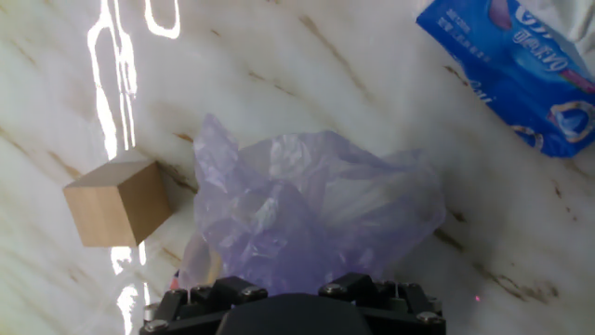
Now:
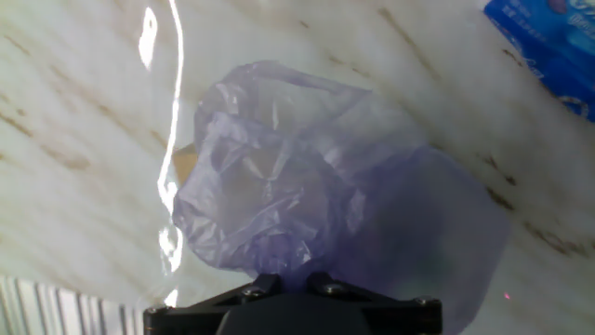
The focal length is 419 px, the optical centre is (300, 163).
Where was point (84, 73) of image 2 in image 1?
out of view
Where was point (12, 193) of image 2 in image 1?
out of view
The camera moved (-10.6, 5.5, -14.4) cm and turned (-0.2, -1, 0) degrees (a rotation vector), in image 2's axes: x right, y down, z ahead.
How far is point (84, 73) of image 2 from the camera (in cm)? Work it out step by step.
Match in image 1: out of view, so can't triangulate
Estimated depth ≈ 52.3 cm
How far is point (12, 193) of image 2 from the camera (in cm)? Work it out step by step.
Match in image 1: out of view, so can't triangulate
Estimated depth ≈ 61.6 cm
